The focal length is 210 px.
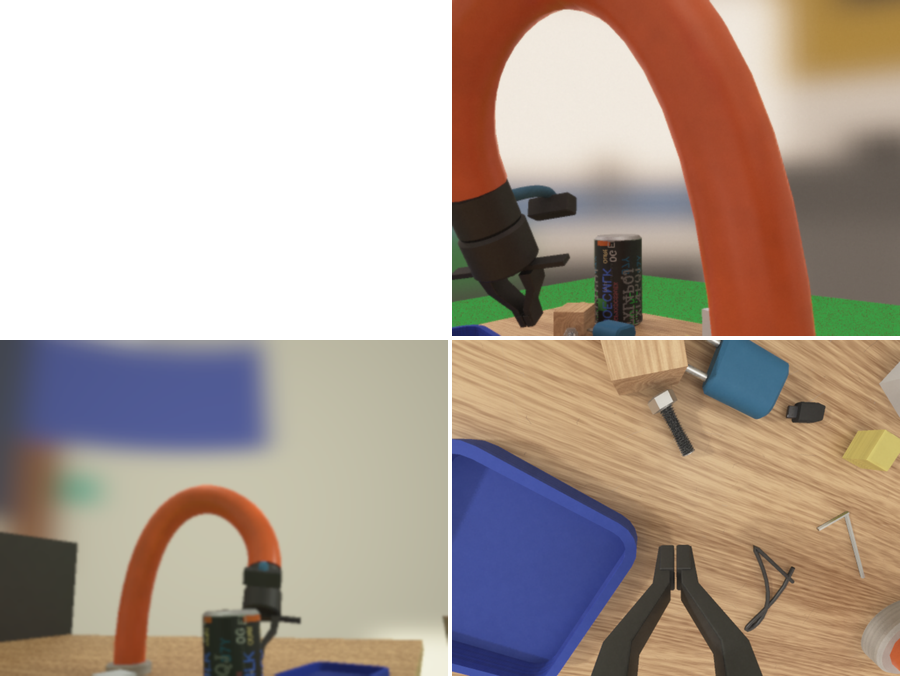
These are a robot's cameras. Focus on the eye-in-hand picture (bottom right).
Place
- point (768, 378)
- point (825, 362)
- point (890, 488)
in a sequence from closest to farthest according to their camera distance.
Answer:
point (768, 378)
point (825, 362)
point (890, 488)

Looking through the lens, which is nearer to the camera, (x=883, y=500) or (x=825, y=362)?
(x=825, y=362)

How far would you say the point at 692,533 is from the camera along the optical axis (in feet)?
0.551

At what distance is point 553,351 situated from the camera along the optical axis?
0.395 ft

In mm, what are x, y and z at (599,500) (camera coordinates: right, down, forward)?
(-55, -5, 150)

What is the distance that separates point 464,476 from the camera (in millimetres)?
130

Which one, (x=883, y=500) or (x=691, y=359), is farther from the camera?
(x=883, y=500)

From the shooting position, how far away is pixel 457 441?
112 mm

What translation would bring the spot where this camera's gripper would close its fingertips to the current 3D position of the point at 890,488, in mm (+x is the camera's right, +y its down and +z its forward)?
(189, -45, 63)

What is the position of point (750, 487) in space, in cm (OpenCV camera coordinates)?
(5.8, -1.6, 16.3)

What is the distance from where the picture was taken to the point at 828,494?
0.175 meters

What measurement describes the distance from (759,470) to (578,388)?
0.446 ft

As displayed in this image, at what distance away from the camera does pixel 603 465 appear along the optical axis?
0.143 meters

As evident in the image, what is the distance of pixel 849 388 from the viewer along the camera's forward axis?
151 millimetres

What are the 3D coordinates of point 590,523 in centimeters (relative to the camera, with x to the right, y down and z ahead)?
(-6.2, 1.1, 15.0)

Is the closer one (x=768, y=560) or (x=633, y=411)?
(x=633, y=411)

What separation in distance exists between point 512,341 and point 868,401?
0.790 ft

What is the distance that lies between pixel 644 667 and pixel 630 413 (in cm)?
22.9

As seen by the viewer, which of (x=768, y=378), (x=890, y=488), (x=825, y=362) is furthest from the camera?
(x=890, y=488)

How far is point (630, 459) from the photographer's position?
0.144m

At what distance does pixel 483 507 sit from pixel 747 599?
0.221 metres

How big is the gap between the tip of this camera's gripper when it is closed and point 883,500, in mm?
200

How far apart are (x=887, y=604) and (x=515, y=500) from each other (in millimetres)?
368

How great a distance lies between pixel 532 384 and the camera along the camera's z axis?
12.4 cm

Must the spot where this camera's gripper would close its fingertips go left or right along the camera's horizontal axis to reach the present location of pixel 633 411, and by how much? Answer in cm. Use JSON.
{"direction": "left", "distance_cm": 2.7}
